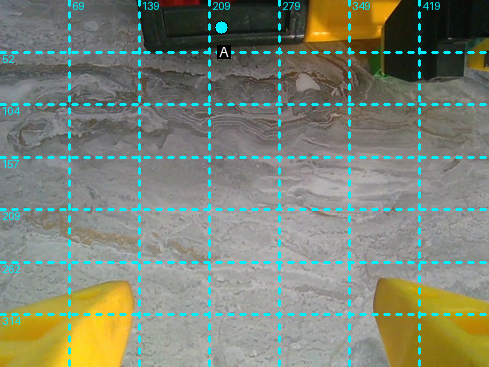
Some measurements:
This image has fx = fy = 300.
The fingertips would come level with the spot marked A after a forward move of 17 centimetres.
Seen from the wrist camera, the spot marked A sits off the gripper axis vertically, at 8 centimetres up.
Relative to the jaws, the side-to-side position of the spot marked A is 2 centimetres to the left.
